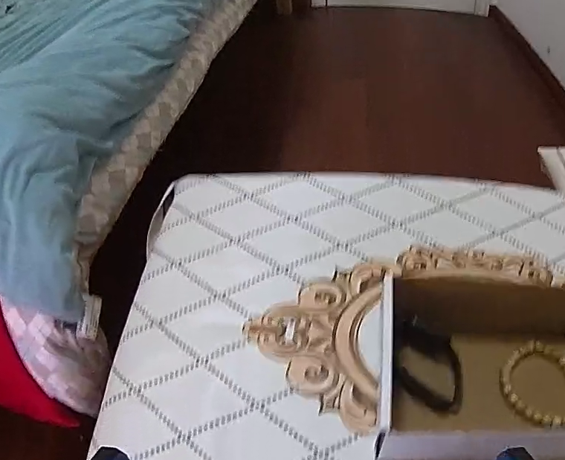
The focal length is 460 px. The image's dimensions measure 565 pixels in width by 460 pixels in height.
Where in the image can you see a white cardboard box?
[500,445]

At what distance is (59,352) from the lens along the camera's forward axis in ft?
1.525

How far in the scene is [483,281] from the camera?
30.8cm

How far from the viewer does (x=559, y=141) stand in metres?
1.274

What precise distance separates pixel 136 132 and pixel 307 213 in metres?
0.318

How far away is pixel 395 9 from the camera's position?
2.152m

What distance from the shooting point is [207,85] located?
163.2cm

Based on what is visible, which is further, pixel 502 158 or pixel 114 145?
pixel 502 158

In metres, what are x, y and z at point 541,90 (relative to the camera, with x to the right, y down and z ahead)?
(0.977, -0.588, 1.515)

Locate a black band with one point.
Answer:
(430, 365)

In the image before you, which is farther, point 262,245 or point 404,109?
point 404,109

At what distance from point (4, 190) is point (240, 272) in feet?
0.822

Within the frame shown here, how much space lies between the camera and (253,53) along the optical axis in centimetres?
179.9

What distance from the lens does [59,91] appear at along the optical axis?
0.482 m

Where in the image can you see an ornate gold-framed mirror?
(329, 336)

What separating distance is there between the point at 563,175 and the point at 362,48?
1178 mm

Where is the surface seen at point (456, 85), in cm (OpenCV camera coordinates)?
(61.0, -54.4, 151.9)

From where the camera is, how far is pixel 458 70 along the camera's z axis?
1613 millimetres

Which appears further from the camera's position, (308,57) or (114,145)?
(308,57)

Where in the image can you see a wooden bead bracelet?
(541, 384)

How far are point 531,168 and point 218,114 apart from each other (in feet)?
3.227
